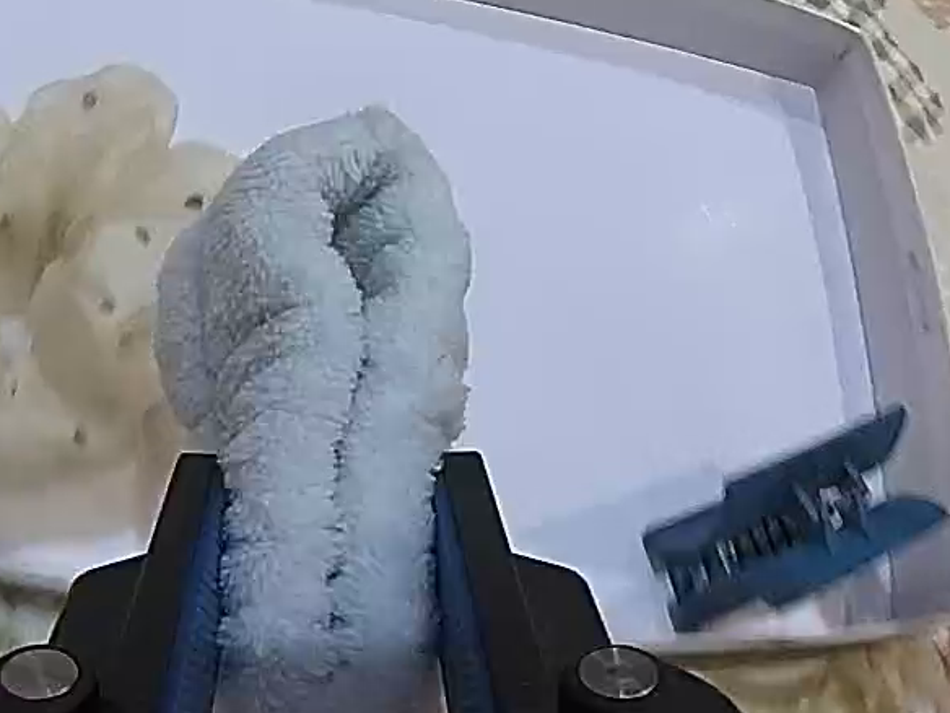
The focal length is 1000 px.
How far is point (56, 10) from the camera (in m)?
0.294
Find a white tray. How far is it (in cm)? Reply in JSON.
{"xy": [680, 181], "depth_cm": 30.5}
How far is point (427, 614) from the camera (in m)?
0.103
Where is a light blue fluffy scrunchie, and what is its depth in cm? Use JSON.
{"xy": [311, 328], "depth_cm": 11.2}
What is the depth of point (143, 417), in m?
0.221
